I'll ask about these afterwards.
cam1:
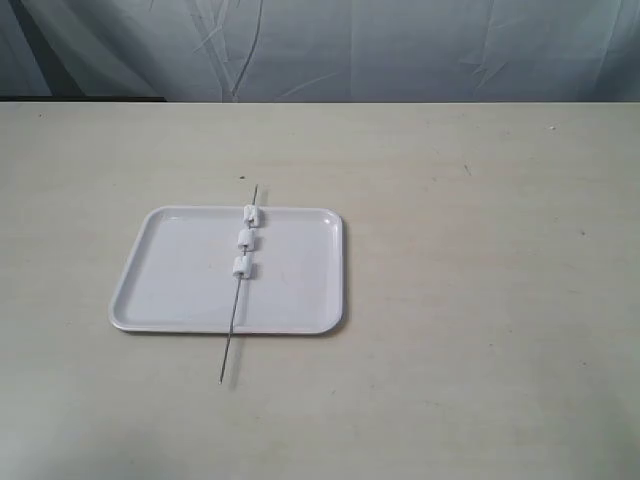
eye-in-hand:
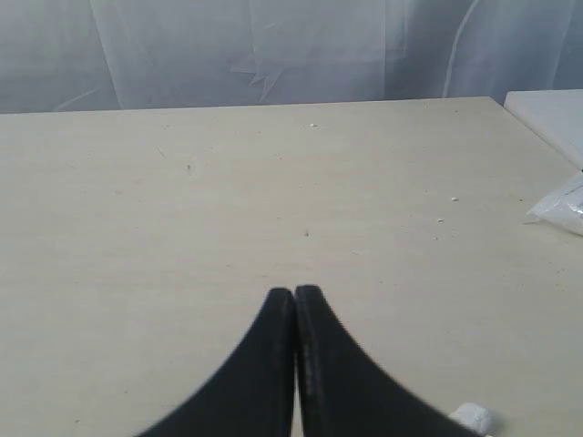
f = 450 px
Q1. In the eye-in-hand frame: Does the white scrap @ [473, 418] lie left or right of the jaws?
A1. right

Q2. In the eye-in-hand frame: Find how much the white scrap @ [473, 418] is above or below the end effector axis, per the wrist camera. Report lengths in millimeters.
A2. 136 down

